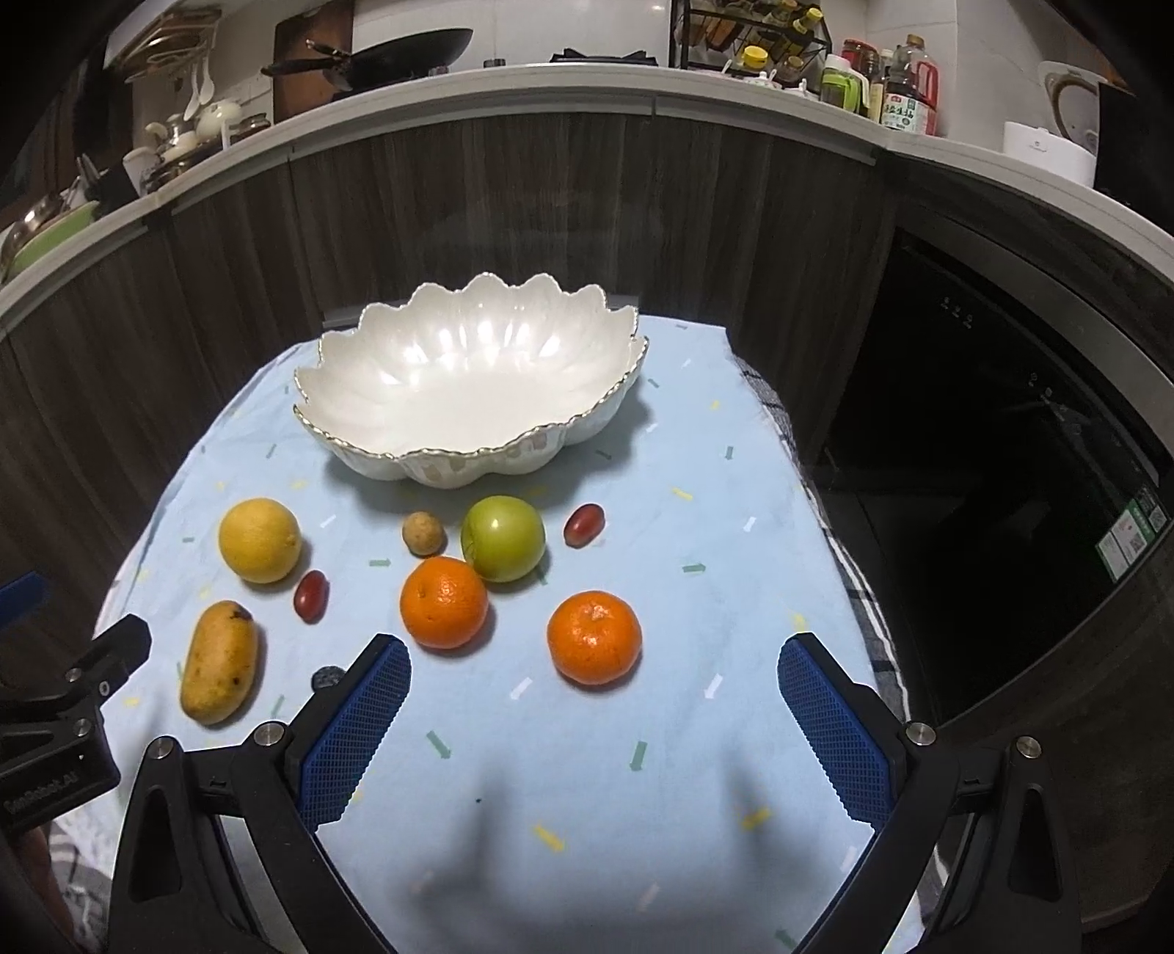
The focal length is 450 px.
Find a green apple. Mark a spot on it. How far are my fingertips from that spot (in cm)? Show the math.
Where the fingertips would meet: pixel (597, 631), depth ≈ 12.9 cm
Green apple: pixel (503, 534), depth ≈ 22.9 cm
Ahead = object depth − fingertip depth = 22.9 − 12.9 = 10.0 cm
Right of the fingertips ≈ -4.7 cm
Down from the fingertips ≈ -2.2 cm
Straight-line distance = √(ahead² + right² + down²) = √(10.0² + (-4.7)² + (-2.2)²) = 11.3 cm
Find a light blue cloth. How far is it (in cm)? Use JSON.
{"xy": [527, 842], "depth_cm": 15.4}
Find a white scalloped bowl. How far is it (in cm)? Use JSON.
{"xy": [495, 372], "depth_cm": 40.2}
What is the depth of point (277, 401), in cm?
37.6
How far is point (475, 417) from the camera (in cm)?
35.2
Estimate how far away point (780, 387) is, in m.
0.781
